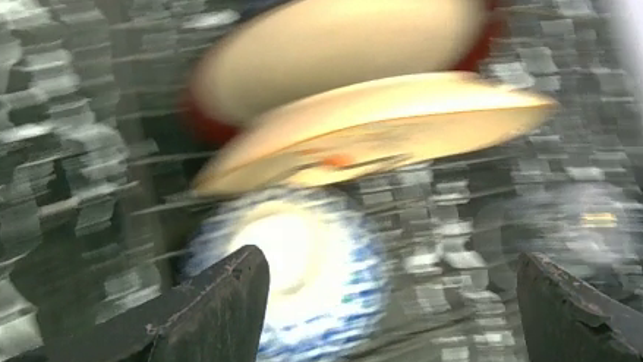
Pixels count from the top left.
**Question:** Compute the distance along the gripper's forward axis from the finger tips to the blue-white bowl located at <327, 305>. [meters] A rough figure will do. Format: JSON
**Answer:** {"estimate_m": 0.07}

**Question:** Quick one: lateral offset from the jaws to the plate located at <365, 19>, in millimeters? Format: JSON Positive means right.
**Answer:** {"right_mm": -19}

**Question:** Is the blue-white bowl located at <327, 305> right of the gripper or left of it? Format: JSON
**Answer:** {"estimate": "left"}

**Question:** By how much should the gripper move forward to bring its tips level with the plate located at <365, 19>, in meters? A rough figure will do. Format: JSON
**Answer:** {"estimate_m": 0.18}

